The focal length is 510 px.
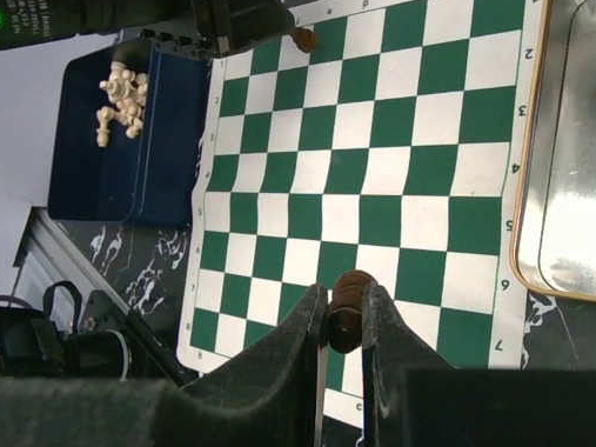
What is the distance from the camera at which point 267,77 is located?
473 mm

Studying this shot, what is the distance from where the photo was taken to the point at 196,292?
0.51 metres

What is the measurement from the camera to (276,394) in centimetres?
7.0

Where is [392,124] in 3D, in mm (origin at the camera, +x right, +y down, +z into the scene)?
(70, -73, 373)

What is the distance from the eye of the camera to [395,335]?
0.323 feet

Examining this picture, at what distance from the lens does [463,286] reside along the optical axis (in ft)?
1.04

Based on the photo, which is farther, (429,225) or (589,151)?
(429,225)

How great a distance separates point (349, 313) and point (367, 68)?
0.30 metres

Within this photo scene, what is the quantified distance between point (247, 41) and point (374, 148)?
0.12 metres

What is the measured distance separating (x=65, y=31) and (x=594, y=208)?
294mm

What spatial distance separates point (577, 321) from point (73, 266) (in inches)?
23.83

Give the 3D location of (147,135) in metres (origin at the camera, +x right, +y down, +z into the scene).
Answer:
(-0.136, -0.080, 0.495)

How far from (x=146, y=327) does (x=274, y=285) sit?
0.635 ft

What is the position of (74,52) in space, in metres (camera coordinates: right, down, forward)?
(-0.283, -0.220, 0.705)

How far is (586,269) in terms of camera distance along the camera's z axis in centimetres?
26.6

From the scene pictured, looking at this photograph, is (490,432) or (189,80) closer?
(490,432)

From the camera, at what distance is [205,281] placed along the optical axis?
1.634 ft

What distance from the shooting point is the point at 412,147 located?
35.8 cm

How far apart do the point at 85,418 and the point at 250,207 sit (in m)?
0.43

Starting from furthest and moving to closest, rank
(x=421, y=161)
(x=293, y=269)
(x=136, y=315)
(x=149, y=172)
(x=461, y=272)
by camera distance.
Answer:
(x=136, y=315), (x=149, y=172), (x=293, y=269), (x=421, y=161), (x=461, y=272)

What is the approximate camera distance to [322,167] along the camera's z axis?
0.41 meters

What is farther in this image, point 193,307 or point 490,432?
point 193,307

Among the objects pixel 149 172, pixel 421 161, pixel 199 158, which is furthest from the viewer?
pixel 199 158
